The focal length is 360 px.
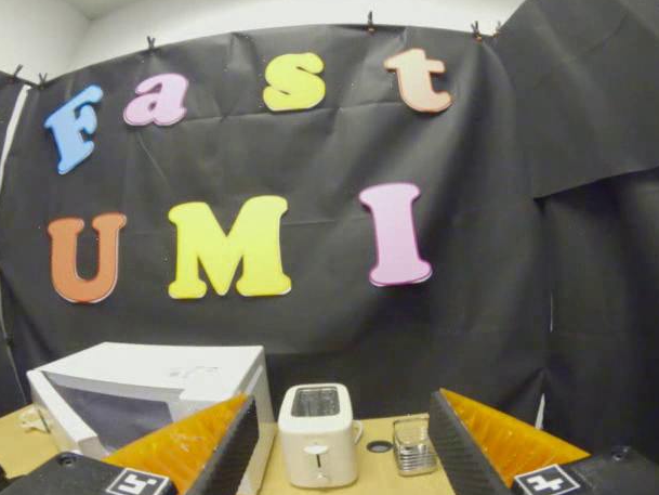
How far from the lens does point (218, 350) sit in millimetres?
718

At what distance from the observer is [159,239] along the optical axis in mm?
927

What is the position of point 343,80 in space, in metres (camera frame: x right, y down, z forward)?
(0.045, -0.598, 0.984)

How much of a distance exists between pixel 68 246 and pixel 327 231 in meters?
0.839

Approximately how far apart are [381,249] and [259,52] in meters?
0.859

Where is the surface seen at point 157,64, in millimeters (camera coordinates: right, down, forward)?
(-611, -751, 968)

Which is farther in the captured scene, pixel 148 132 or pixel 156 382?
pixel 148 132

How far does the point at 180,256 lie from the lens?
93.4 centimetres

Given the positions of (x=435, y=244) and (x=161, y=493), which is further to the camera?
(x=435, y=244)

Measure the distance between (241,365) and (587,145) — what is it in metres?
0.967

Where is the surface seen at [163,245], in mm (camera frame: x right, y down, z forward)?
(-479, -11, 928)

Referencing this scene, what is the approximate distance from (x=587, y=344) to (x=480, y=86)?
0.933 metres

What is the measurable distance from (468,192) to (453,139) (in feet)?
0.592

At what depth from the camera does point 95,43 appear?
3.239ft

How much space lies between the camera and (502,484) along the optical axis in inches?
2.54

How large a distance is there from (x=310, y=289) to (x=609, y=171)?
0.840 metres

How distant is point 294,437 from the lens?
47.3cm

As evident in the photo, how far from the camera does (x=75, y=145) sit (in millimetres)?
925

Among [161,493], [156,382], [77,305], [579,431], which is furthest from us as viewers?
[77,305]

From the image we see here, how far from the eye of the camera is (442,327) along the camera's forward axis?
2.934 ft

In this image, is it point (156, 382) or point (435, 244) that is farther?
point (435, 244)

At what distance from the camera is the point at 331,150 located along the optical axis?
3.176ft

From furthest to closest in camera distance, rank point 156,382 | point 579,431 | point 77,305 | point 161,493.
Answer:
point 77,305, point 579,431, point 156,382, point 161,493
